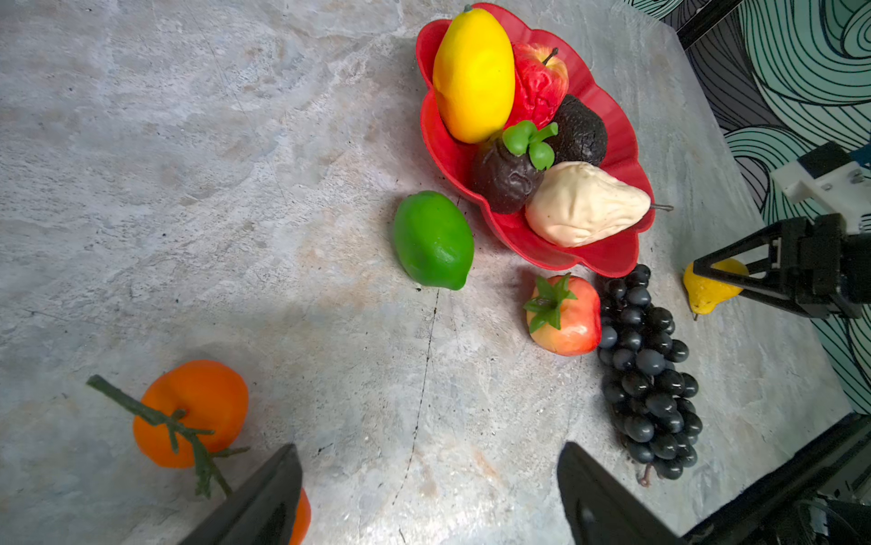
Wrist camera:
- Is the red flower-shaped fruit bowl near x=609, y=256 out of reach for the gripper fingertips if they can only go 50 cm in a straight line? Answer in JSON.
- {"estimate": false}
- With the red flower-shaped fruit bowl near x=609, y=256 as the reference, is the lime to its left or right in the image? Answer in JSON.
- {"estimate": "left"}
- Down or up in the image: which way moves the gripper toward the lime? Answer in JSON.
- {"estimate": "up"}
